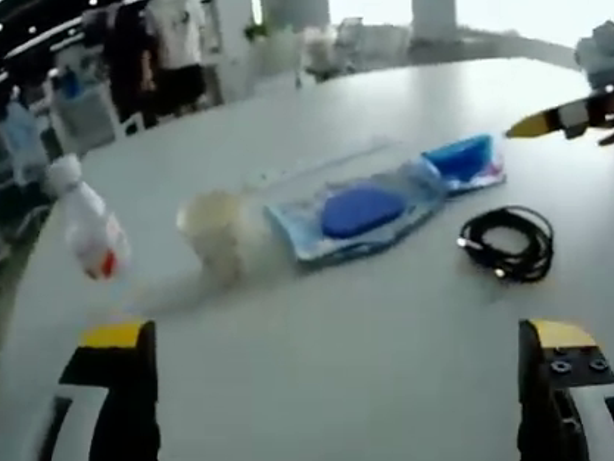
What's the camera's distance to the surface at (x=413, y=389)?
=> roughly 20.6 centimeters
I'm checking: the surface at (x=228, y=62) further than 100 centimeters from the camera? Write 1 for yes and 0 for no.
=> 1
How far is the surface at (x=451, y=161) away from the surface at (x=377, y=58)?
=> roughly 239.8 centimeters
From where this photo was taken, how far away is the surface at (x=377, y=58)?
=> roughly 233.2 centimeters
